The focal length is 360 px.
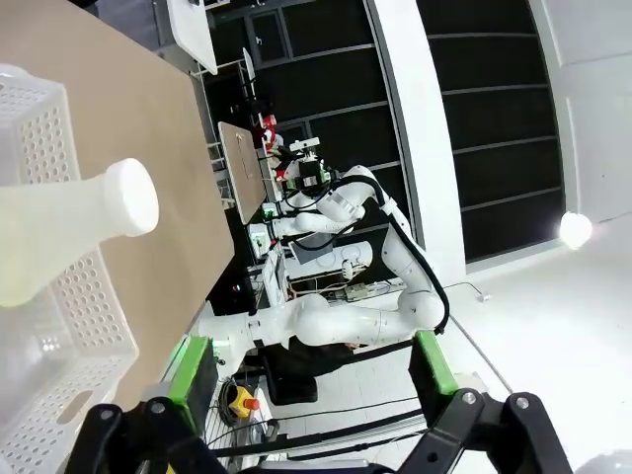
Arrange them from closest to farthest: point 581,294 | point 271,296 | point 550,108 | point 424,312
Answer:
point 424,312, point 271,296, point 581,294, point 550,108

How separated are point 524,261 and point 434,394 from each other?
5.827 metres

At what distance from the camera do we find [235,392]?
1067 millimetres

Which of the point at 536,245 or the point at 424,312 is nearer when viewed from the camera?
the point at 424,312

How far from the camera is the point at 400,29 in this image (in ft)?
13.767

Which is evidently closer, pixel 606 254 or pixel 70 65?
pixel 70 65

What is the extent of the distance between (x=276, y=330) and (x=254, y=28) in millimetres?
4525

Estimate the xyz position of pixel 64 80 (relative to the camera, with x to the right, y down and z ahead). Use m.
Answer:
(-0.334, -0.217, 0.357)

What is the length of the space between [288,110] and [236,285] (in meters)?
2.689

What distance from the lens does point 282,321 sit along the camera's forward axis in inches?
39.51

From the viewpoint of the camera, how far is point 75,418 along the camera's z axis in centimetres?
21.2

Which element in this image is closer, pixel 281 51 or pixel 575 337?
pixel 575 337

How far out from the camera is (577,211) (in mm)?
4907

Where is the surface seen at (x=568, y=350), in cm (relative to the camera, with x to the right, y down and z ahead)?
(271.2, 113.9, 303.5)

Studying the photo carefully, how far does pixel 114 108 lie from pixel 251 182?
1.965m

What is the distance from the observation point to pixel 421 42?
4267 millimetres

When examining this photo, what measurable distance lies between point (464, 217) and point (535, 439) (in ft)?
17.747

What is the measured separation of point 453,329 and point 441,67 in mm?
3542

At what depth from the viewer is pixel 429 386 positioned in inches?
4.41

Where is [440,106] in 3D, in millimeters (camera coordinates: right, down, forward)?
(1746, -1907, 4508)

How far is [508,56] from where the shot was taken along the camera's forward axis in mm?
4425

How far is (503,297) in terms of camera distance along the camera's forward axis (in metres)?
4.297

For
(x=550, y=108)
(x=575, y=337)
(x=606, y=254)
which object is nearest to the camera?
(x=575, y=337)
